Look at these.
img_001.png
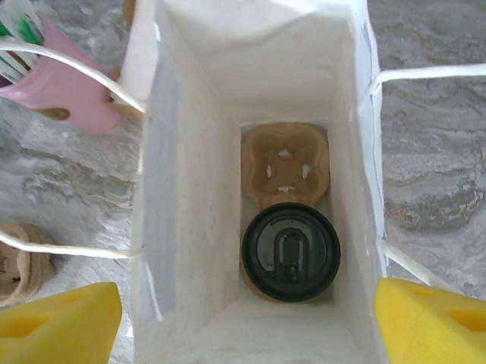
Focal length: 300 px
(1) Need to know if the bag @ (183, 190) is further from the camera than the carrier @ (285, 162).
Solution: no
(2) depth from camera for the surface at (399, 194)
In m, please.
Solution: 0.376 metres
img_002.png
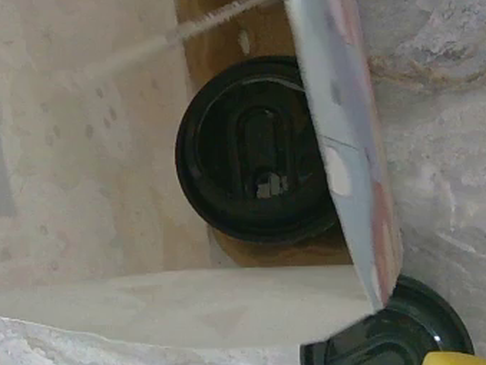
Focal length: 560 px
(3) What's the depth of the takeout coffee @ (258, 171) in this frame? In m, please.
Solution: 0.255 metres
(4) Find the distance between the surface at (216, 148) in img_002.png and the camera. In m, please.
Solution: 0.259 metres
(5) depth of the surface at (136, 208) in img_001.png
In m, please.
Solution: 0.153 metres
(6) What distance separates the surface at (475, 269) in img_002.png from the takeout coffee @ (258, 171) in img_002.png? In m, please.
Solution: 0.171 metres
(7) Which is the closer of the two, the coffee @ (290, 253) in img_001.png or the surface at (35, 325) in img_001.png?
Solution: the surface at (35, 325) in img_001.png
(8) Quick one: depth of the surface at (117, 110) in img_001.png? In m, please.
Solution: 0.454 metres
